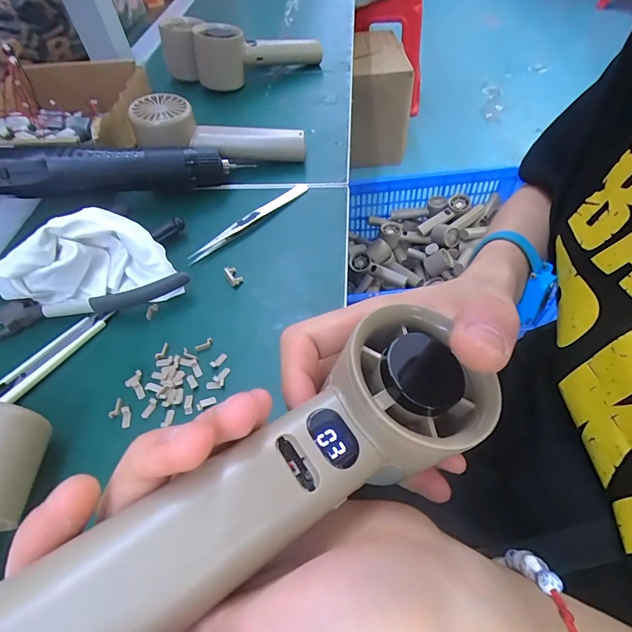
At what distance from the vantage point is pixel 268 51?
47.3 centimetres

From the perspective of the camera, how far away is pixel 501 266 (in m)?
0.22

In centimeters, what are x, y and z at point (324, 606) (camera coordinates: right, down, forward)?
(0.2, 6.5, 8.6)

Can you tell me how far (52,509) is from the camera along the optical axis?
0.10 metres

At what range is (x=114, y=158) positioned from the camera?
0.32 metres

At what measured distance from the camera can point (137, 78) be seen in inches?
16.28

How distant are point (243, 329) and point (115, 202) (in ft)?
0.60

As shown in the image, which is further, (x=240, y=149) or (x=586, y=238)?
(x=240, y=149)

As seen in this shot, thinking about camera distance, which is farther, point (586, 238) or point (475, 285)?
point (586, 238)

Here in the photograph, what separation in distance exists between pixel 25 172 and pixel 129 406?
0.21 m

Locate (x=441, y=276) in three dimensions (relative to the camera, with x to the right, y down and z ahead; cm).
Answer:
(30.8, -9.8, 93.9)

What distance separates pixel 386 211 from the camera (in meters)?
1.09

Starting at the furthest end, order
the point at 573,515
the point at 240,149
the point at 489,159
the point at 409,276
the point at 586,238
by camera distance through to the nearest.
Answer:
the point at 489,159 → the point at 409,276 → the point at 240,149 → the point at 573,515 → the point at 586,238

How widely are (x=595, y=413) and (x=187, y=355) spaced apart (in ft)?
0.89

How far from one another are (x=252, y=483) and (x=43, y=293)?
25.5 cm

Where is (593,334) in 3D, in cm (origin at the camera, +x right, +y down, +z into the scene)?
(17.7, 1.2, 24.3)

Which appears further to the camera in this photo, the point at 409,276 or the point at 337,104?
the point at 409,276

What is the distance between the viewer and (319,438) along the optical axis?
0.13m

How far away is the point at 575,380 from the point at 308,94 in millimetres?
417

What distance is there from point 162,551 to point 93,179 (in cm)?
31.4

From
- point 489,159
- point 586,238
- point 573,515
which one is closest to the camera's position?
point 586,238

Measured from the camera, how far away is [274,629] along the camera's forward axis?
0.08m

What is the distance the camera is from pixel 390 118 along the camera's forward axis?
4.448ft
